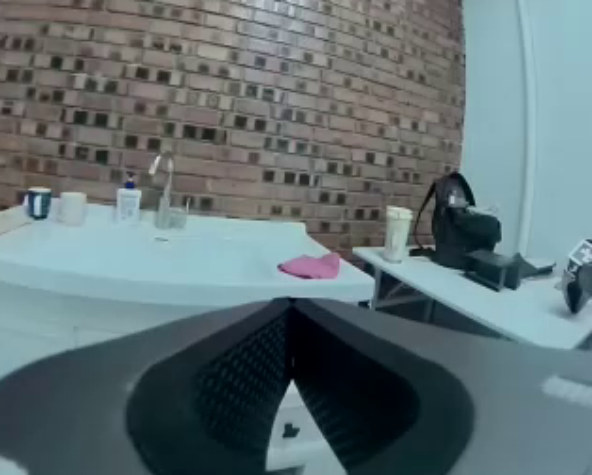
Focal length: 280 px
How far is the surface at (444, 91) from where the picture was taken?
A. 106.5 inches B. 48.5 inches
B. 48.5 inches
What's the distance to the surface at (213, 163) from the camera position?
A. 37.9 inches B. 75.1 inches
A. 37.9 inches
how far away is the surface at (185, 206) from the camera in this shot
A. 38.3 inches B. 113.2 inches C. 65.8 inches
A. 38.3 inches
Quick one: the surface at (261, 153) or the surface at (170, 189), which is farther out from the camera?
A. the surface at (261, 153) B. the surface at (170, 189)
A. the surface at (261, 153)
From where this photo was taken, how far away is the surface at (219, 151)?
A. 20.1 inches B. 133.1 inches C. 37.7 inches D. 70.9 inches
C. 37.7 inches
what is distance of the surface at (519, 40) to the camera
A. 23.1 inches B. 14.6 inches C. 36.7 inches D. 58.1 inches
C. 36.7 inches
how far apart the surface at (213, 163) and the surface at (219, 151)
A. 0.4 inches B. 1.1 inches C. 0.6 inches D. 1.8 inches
D. 1.8 inches
